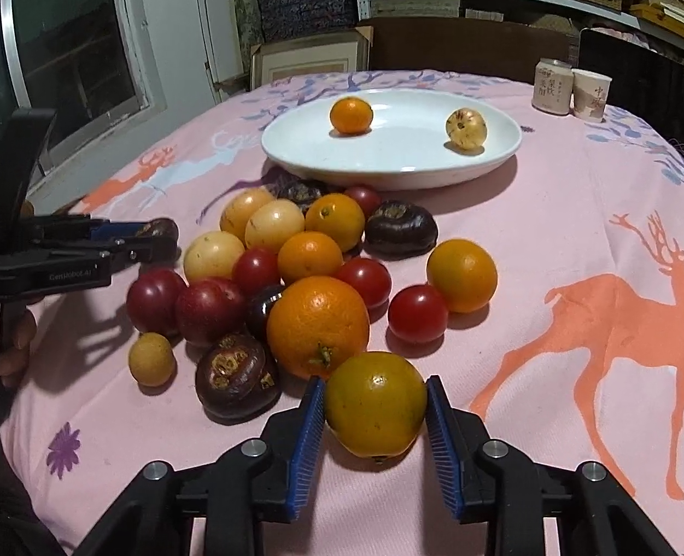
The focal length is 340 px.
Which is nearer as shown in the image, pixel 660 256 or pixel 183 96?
pixel 660 256

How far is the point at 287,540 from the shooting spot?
0.322ft

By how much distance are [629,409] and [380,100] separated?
421 millimetres

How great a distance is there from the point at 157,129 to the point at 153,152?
3.495 ft

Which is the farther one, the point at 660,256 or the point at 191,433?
the point at 660,256

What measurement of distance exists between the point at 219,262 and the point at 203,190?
6.78 inches

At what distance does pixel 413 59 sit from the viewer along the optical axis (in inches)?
47.05

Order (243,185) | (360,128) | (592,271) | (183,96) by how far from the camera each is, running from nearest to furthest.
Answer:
1. (592,271)
2. (243,185)
3. (360,128)
4. (183,96)

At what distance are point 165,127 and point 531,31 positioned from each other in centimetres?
158.4

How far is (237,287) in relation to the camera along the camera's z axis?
0.578 feet

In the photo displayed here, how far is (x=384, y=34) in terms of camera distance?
3.852 feet

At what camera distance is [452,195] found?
0.254 m

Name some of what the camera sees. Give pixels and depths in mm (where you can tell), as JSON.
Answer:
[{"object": "yellow-orange fruit", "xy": [375, 411], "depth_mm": 98}, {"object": "window", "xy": [67, 54]}]

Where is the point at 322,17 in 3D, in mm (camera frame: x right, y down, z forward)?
(-134, -1281, 1287)

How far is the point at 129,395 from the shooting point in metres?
0.157

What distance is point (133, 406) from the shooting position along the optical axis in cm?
15.2

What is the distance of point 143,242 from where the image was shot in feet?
0.674

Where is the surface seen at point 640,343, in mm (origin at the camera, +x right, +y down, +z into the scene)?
(167, 34, 131)
